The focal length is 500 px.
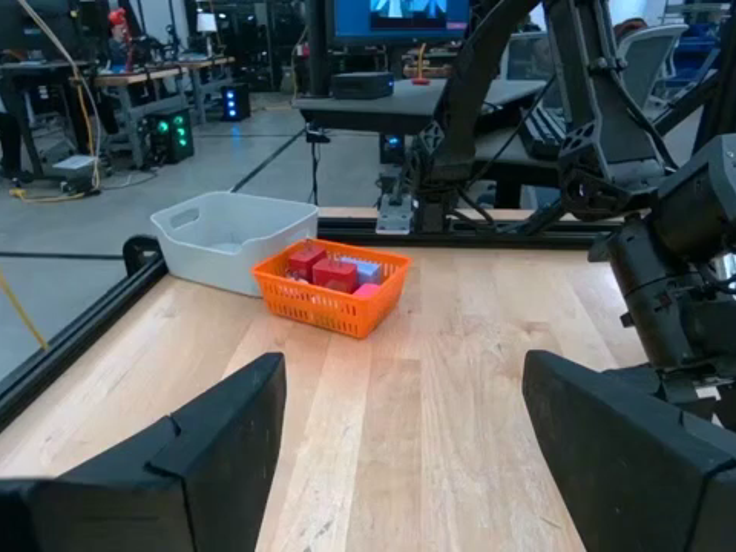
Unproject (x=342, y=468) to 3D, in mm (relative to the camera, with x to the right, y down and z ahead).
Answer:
(-19, 143, 366)

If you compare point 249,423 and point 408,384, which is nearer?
point 249,423

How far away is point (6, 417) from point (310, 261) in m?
0.319

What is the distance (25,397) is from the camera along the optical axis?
0.433 meters

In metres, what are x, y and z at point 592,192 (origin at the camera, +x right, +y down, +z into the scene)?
(0.180, -0.067, 0.402)

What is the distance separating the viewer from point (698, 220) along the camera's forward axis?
1.065ft

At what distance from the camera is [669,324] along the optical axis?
343 millimetres

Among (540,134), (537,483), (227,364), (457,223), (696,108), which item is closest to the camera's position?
(537,483)

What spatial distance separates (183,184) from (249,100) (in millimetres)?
1993

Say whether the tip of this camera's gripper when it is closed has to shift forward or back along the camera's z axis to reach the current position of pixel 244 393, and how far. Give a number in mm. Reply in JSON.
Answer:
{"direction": "back", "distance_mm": 26}

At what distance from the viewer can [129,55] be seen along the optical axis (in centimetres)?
410.3

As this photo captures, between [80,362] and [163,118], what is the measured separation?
459.0 cm

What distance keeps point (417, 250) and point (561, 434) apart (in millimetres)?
645

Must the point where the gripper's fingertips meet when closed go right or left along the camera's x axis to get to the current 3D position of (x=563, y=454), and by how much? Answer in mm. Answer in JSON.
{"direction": "right", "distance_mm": 28}

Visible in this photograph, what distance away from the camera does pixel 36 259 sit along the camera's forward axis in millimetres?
2781

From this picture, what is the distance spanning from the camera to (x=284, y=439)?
39.4 centimetres

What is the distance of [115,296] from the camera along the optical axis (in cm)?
58.6

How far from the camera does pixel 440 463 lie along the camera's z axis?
369 millimetres

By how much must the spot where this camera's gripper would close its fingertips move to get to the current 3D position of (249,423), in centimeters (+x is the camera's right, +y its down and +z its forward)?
(-2.7, 0.4, -2.9)

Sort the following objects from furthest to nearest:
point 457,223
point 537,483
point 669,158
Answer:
1. point 457,223
2. point 669,158
3. point 537,483

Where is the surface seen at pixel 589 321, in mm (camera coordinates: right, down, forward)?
(241, 49, 544)

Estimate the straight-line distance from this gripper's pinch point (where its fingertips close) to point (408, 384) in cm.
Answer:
35.5

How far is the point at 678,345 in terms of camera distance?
0.337m

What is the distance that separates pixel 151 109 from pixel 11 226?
168.9 centimetres

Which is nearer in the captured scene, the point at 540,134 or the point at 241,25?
the point at 540,134

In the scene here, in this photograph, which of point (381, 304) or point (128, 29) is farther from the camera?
point (128, 29)
